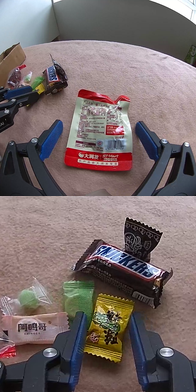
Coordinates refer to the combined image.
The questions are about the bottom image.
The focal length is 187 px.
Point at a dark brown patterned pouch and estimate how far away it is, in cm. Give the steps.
Location: (140, 241)
Edge pixels: (124, 233), (155, 247)
Size in the image = sqrt((155 - 124)^2 + (247 - 233)^2) = 34 px
Actual size ≈ 2.6 cm
Depth = focal length * actual size / size in the image = 187 * 2.6 / 34 = 14.3 cm
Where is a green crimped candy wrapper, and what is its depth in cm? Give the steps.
Location: (78, 299)
Edge pixels: (62, 302), (93, 303)
Size in the image = sqrt((93 - 62)^2 + (303 - 302)^2) = 31 px
Actual size ≈ 2.3 cm
Depth = focal length * actual size / size in the image = 187 * 2.3 / 31 = 13.9 cm
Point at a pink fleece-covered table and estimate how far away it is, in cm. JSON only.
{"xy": [56, 225], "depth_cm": 18.5}
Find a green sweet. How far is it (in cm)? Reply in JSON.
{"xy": [28, 299], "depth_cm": 12.2}
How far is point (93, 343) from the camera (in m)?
0.113
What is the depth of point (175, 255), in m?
0.183
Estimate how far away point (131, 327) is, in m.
0.105
